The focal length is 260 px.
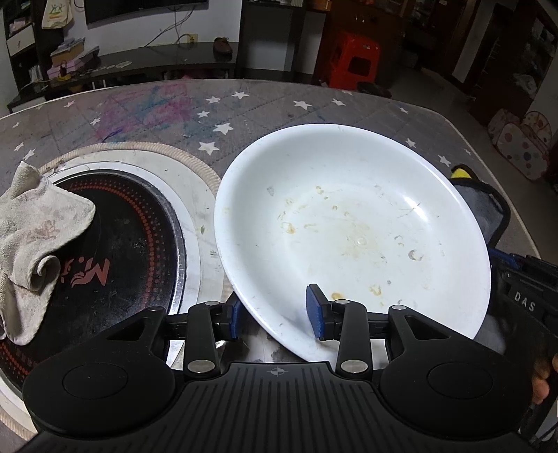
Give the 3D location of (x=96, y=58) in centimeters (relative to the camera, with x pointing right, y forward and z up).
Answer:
(-145.7, 136.7, 137.5)

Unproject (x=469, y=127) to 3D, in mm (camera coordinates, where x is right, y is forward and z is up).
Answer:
(2069, 2088, 1106)

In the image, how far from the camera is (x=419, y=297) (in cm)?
16.7

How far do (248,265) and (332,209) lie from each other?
94mm

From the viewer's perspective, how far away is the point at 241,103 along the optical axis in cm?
31.8

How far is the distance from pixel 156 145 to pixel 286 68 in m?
1.878

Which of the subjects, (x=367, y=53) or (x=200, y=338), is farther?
(x=367, y=53)

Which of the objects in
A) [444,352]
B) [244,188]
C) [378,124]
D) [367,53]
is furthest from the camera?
[367,53]

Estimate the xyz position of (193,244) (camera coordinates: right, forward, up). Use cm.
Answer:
(-6.3, 18.9, -1.2)

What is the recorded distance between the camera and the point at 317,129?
21.4 centimetres

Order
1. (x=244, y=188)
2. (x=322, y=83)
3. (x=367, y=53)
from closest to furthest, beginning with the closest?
(x=244, y=188), (x=367, y=53), (x=322, y=83)

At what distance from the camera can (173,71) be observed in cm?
130.8

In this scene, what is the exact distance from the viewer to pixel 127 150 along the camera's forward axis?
0.794ft

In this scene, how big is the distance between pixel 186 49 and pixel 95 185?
5.912 ft

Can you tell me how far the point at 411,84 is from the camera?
2.396 m

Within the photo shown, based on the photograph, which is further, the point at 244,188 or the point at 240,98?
the point at 240,98

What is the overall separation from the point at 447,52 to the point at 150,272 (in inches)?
190.30

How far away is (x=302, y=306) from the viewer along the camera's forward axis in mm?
149

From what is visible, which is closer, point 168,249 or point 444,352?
point 444,352

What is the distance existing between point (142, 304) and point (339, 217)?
0.161m

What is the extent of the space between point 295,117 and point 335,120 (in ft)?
0.185

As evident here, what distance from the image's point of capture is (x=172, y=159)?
241 millimetres

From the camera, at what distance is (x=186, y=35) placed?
1490mm
